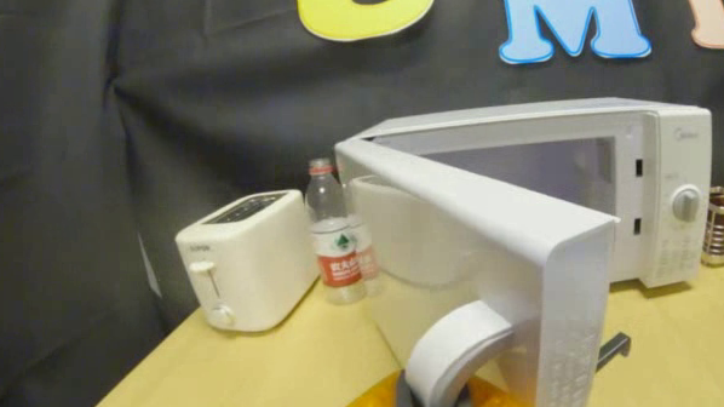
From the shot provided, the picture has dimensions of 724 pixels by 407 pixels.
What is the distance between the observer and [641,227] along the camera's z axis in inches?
15.16

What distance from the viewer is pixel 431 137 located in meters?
0.399

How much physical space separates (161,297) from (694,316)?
1143mm

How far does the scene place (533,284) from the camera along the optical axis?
0.100 meters

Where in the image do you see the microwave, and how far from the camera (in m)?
(612, 182), 0.386 m

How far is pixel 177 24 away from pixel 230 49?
0.197m

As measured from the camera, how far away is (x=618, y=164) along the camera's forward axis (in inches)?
14.48

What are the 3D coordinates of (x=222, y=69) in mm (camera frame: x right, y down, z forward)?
(-334, -341, 806)

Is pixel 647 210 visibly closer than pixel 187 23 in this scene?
Yes

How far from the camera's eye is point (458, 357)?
0.369 ft

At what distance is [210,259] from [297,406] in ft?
0.834

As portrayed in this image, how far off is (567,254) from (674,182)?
38.1 centimetres

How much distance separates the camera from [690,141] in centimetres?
31.1

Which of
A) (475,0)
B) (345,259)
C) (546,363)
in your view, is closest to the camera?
(546,363)

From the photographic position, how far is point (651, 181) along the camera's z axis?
349mm

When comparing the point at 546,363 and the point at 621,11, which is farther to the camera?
the point at 621,11

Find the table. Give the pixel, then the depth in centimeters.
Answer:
(223, 400), 39.5 centimeters

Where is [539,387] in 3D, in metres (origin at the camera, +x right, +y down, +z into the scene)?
(0.057, 0.072, 0.108)

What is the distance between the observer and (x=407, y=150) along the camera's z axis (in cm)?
40.2
